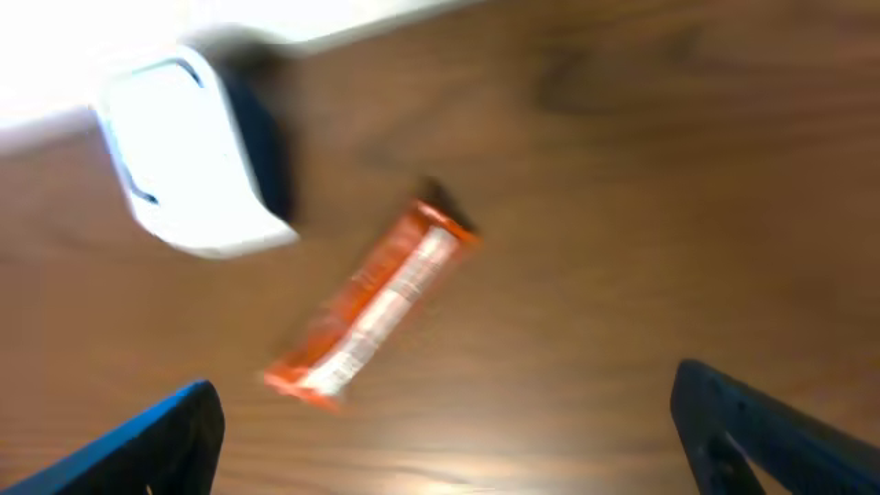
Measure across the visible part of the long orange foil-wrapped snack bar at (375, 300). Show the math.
Physical span ≈ 18.8 cm
Endpoints: (295, 396), (456, 204)
Span in the image = √((456 − 295)² + (396 − 204)²) = 251 px
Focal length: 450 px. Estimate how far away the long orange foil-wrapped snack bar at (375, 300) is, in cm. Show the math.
Distance = focal length × physical span / span in the image = 450 × 18.8 / 251 = 33.7 cm
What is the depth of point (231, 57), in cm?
36.0
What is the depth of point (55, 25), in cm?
29.5
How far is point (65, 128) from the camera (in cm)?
41.2
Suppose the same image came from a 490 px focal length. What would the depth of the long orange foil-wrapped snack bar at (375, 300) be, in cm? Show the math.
Distance = focal length × physical span / span in the image = 490 × 18.8 / 251 = 36.7 cm
